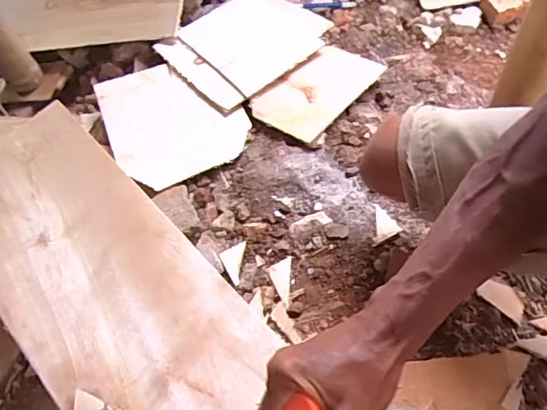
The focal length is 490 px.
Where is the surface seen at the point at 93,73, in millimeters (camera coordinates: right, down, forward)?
(-338, -248, 923)

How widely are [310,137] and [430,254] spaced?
17.45 inches

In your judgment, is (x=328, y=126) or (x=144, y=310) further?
(x=328, y=126)

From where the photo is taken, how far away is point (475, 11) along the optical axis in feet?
3.272

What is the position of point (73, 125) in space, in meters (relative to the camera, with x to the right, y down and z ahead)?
(-0.271, -0.108, 0.665)

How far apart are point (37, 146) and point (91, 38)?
1.130 feet

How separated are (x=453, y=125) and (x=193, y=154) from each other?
1.313 feet

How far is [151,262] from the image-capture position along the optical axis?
0.566m

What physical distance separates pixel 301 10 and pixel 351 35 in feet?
0.350

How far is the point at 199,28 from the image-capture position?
0.867 meters

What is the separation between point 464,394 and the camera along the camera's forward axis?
55.9 centimetres

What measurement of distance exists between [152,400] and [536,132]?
0.421 metres

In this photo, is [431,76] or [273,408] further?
[431,76]

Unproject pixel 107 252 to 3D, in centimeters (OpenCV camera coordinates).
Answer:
(-19.5, 5.6, 57.8)

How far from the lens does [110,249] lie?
57.9 cm

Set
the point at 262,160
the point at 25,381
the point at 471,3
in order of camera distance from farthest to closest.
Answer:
the point at 471,3
the point at 262,160
the point at 25,381

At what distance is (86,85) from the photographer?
0.934 metres

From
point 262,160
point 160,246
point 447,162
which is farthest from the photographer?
point 262,160

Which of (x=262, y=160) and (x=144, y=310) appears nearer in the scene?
(x=144, y=310)

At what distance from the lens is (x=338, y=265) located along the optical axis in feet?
2.159

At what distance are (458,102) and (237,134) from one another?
1.231 feet

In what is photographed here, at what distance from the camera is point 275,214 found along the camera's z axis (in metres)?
0.704

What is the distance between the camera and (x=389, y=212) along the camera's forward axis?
704 millimetres
